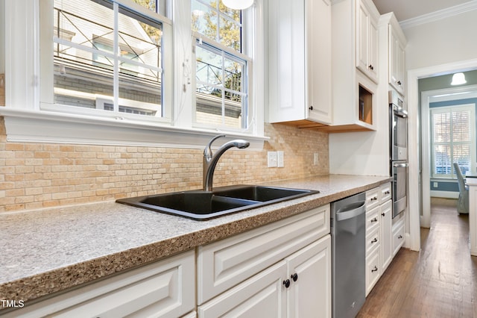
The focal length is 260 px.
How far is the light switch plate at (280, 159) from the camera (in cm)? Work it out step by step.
Opposite edges: (280, 150), (280, 167)
Real span ≈ 13.9 cm
Apparent span = 167 − 150 = 17 px
Distance = focal length × real span / apparent span = 260 × 13.9 / 17 = 212.6 cm
